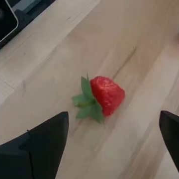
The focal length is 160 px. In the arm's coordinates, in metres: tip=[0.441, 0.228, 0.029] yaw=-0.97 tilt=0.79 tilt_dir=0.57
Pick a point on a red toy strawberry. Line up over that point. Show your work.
Red toy strawberry: at (106, 94)
Spot straight below the gripper: (109, 126)
Offset right in the image ≈ -0.004 m
Offset up in the image ≈ 0.019 m
Image right, in the arm's axes = (cos(yaw), sin(yaw)) = (cos(-0.97), sin(-0.97)) = (0.565, -0.825)
Image up, in the arm's axes = (-sin(yaw), cos(yaw)) = (0.825, 0.565)
Move = offset right × image right + offset up × image up = -0.004 × (0.565, -0.825) + 0.019 × (0.825, 0.565) = (0.013, 0.014) m
Goal = tip + move = (0.441, 0.228) + (0.013, 0.014) = (0.454, 0.242) m
Distance to move = √(0.013² + 0.014²) = 0.019 m
Lined up before the move (within 0.02 m)? 0.019 < 0.02, so yes
